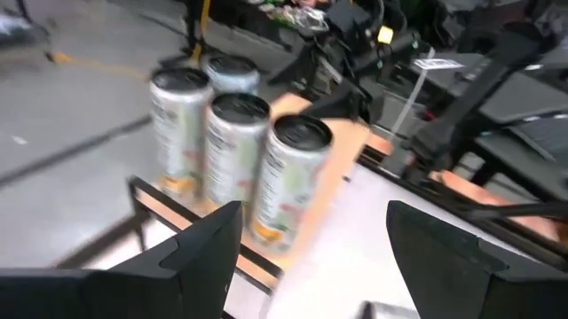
Prompt: Along the tool's pointing axis, how far past the tip is the silver beverage can @ [237, 114]? Round it.
Response: 15 centimeters

Prompt: Gripper-to-silver beverage can @ [237, 114] alignment offset, please. Round it.
Response: left by 5 centimeters and up by 1 centimeter

